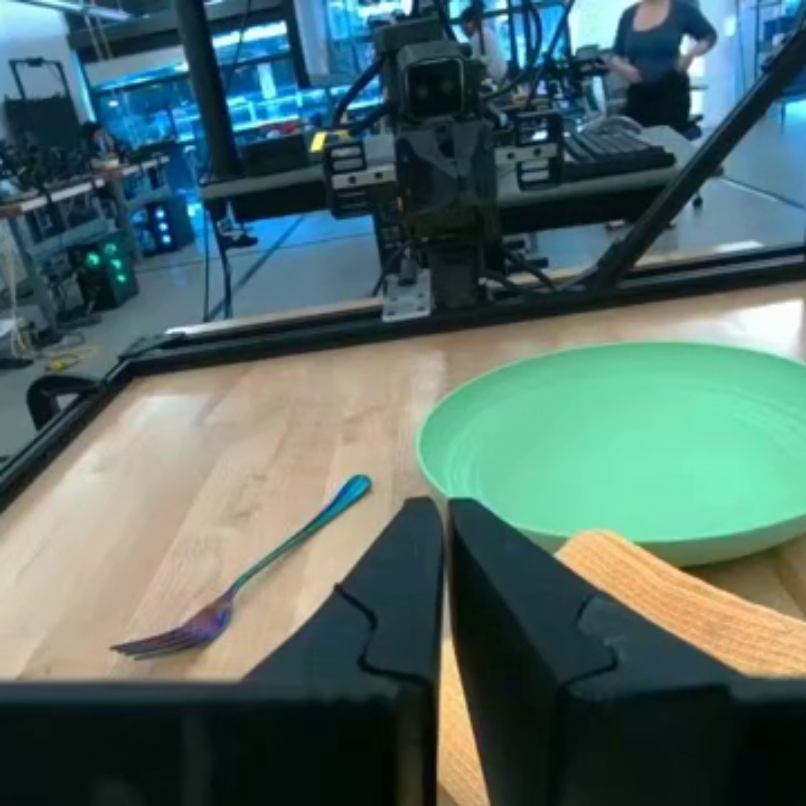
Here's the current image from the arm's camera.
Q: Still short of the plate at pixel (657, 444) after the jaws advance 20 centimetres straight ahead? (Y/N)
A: Y
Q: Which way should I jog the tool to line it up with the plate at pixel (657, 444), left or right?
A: Right
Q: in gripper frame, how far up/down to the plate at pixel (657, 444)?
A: 11.8 centimetres down
